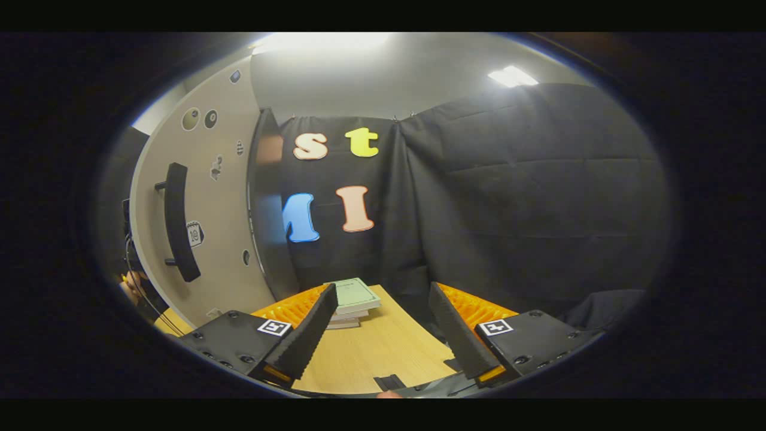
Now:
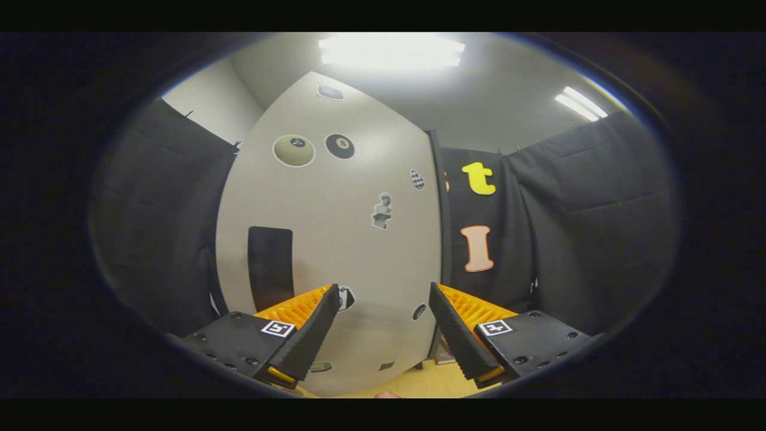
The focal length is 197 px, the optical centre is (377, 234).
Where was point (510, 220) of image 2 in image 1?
[393, 181]
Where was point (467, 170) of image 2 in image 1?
[350, 135]
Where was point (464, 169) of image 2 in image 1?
[348, 134]
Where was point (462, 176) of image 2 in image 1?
[344, 141]
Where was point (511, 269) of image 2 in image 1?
[397, 231]
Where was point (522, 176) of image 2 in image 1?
[409, 139]
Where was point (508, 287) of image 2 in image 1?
[397, 249]
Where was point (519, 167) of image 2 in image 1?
[408, 131]
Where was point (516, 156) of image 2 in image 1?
[408, 121]
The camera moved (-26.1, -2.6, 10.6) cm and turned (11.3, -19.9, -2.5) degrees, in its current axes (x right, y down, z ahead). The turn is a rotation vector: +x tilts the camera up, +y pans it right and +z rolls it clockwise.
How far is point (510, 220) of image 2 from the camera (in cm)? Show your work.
Same point in image 1: (393, 181)
Lens distortion: too large to triangulate
Depth by eye ≈ 87.8 cm
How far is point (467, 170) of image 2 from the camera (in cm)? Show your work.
Same point in image 1: (350, 135)
Lens distortion: too large to triangulate
Depth by eye ≈ 93.8 cm
